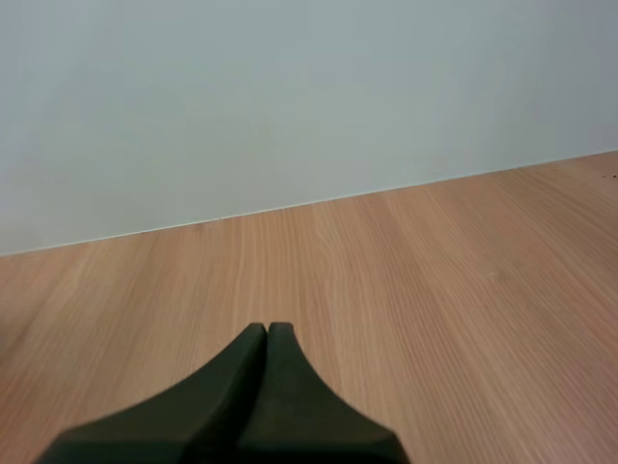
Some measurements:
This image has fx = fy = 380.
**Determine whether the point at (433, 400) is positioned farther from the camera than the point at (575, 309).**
No.

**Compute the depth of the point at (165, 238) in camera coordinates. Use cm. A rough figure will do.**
42 cm.

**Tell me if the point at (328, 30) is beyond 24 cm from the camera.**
Yes.

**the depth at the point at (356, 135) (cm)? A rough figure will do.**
40 cm.

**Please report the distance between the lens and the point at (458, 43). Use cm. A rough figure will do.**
36 cm.

